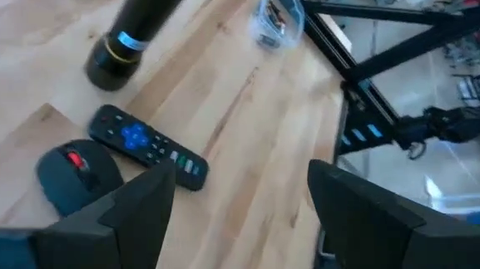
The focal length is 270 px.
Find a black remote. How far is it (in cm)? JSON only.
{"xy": [116, 129], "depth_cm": 27.5}
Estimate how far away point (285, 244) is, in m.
0.389
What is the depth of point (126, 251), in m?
0.063
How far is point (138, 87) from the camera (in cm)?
32.1
